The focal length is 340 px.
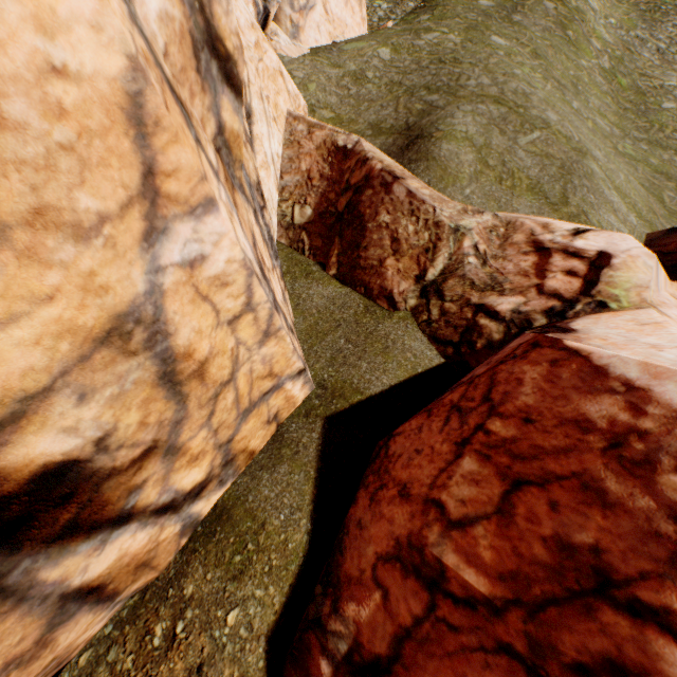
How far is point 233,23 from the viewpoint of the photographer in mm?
5066

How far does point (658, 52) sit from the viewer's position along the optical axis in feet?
84.6

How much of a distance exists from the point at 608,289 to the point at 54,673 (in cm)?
1167

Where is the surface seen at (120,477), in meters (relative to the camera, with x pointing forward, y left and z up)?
(4.21, 2.72, -1.73)

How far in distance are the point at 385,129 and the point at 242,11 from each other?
620 centimetres

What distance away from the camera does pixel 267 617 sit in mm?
4930

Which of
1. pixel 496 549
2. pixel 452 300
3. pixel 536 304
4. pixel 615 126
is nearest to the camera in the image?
pixel 496 549

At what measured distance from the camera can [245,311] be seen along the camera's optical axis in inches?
211

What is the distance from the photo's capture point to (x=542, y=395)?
460 cm

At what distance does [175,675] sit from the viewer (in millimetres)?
4594

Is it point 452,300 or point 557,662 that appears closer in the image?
point 557,662

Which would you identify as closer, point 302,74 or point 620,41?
point 302,74

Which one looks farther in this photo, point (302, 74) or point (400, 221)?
point (302, 74)

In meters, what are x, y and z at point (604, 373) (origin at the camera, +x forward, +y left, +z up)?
(4.30, -3.38, -0.45)

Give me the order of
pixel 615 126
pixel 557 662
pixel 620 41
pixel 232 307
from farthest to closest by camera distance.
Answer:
pixel 620 41 → pixel 615 126 → pixel 232 307 → pixel 557 662

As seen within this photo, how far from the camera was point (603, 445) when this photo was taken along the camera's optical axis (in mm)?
3820

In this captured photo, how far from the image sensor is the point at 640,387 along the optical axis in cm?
399

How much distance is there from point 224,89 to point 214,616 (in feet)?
26.2

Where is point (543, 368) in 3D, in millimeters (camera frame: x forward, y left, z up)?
(4820, -2915, -429)

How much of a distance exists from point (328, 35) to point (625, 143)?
59.3ft

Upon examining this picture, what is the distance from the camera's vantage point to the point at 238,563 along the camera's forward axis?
5469 mm

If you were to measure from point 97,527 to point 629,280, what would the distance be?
10.3 m

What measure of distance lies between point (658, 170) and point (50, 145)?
2280 cm
